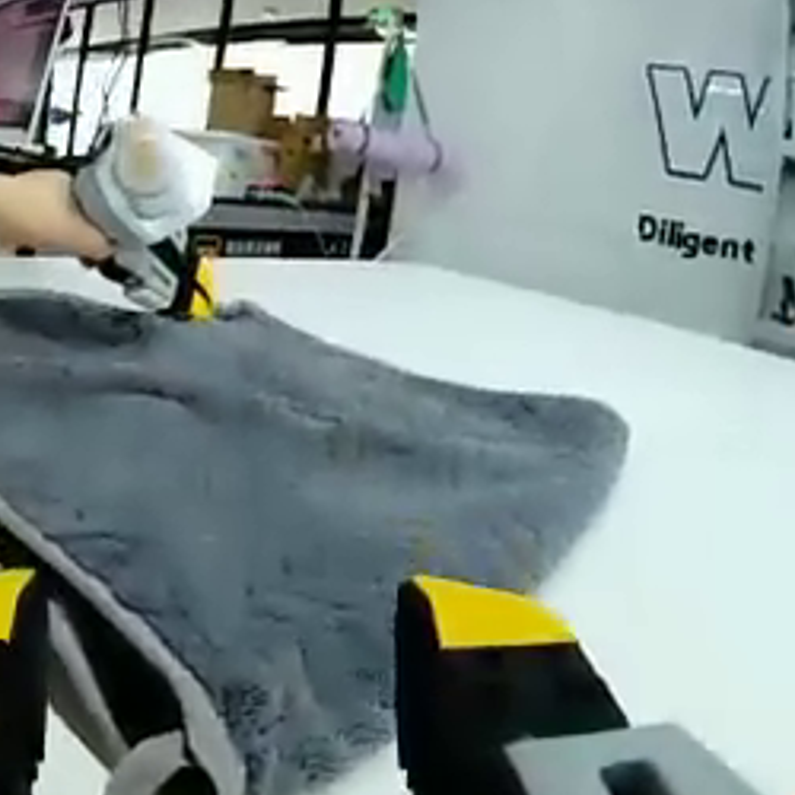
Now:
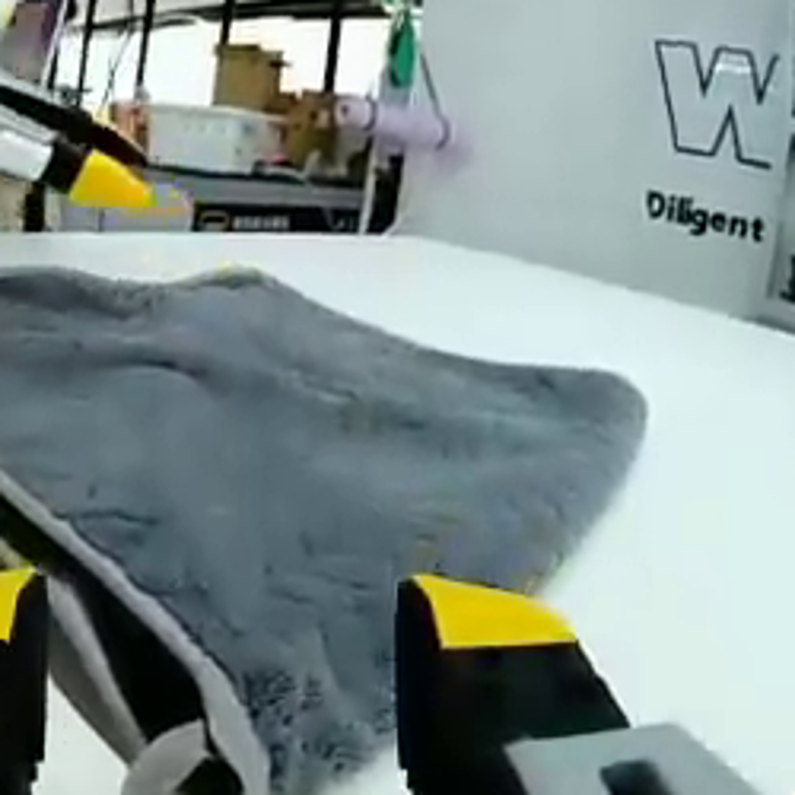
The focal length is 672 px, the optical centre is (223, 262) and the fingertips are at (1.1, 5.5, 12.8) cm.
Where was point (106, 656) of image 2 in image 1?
[91, 669]
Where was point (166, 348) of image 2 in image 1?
[156, 374]
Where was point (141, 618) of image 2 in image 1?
[126, 635]
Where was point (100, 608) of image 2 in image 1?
[86, 625]
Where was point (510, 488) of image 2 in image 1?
[491, 514]
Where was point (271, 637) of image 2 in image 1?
[251, 654]
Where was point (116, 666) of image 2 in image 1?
[100, 678]
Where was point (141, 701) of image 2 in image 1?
[123, 711]
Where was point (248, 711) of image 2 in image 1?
[225, 722]
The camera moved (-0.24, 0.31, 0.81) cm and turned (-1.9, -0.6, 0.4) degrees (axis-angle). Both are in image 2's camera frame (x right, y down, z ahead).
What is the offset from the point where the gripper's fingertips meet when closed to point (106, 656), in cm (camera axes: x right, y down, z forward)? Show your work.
Match in image 1: (91, 669)
Lens distortion: too large to triangulate
Depth ≈ 14.4 cm
Right of the camera ≈ -2.9 cm
Down from the camera ≈ 9.8 cm
From the fingertips = (right, down, depth) - fingertips = (-2.9, 9.8, 14.4) - (1.1, 5.5, 12.8) = (-4.0, 4.3, 1.6) cm
Would the fingertips close on that exact spot? no
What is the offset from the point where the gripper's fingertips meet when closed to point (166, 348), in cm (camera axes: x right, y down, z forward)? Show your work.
Match in image 1: (156, 374)
Lens distortion: small
Corrected for the turn = (156, 374) rotated by (1.9, 0.6, -0.4) degrees = (164, 352)
Parallax in y = 352 - 348 = 4 px, too small to triangulate
Depth ≈ 33.5 cm
Right of the camera = (x - centre x) × depth / focal length = (166 - 223) × 33.5 / 672 = -2.8 cm
Down from the camera = (y - centre y) × depth / focal length = (348 - 262) × 33.5 / 672 = 4.3 cm
From the fingertips = (right, down, depth) - fingertips = (-2.8, 4.3, 33.5) - (1.1, 5.5, 12.8) = (-3.9, -1.2, 20.7) cm
Would the fingertips close on that exact spot? no
